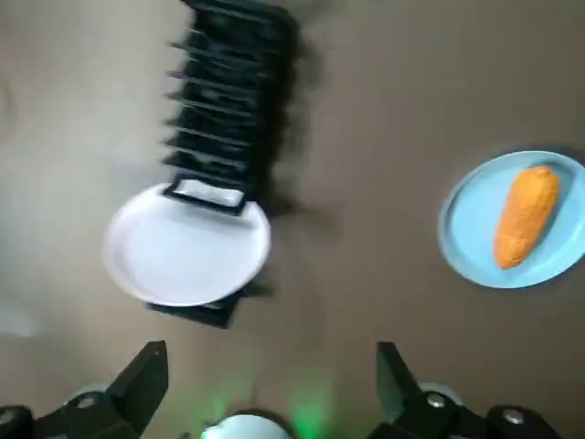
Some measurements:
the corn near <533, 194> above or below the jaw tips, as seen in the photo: above
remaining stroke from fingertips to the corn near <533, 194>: 252 millimeters
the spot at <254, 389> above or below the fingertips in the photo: below
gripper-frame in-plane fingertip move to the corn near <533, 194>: right by 280 millimeters / up by 56 millimeters
